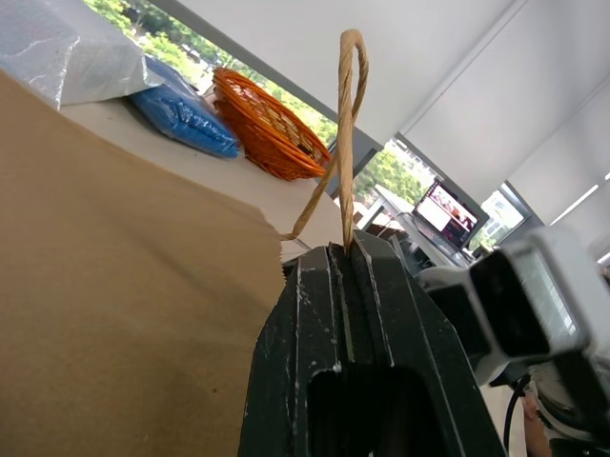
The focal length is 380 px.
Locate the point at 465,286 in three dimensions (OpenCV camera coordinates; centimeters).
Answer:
(7.1, 2.6, 16.7)

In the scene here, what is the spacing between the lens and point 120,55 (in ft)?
1.322

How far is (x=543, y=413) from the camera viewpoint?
0.230 metres

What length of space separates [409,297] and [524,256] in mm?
103

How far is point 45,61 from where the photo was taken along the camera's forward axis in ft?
1.099

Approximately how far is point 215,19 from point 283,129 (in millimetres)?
275

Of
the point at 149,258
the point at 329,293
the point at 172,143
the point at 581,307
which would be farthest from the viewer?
the point at 172,143

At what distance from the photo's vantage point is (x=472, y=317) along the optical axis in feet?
0.534

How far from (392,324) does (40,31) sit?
421 mm

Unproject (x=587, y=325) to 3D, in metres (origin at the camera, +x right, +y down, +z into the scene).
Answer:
(0.105, 0.037, 0.138)

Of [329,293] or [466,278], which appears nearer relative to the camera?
[329,293]

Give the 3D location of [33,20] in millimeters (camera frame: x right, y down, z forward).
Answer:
(-246, -187, 336)

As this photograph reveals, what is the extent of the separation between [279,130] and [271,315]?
0.694 meters

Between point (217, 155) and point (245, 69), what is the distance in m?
0.469

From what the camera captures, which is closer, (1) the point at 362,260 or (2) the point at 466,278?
(1) the point at 362,260

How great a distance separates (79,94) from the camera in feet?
1.248

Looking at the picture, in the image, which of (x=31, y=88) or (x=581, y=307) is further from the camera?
(x=31, y=88)

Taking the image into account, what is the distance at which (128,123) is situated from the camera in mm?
440

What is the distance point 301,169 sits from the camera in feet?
2.053

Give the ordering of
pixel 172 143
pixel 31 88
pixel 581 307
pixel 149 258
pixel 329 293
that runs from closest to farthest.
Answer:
pixel 329 293
pixel 581 307
pixel 149 258
pixel 31 88
pixel 172 143

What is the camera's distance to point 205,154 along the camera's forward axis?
528 millimetres

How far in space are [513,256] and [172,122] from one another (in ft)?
1.376

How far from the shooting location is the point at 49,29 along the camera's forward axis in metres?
0.339
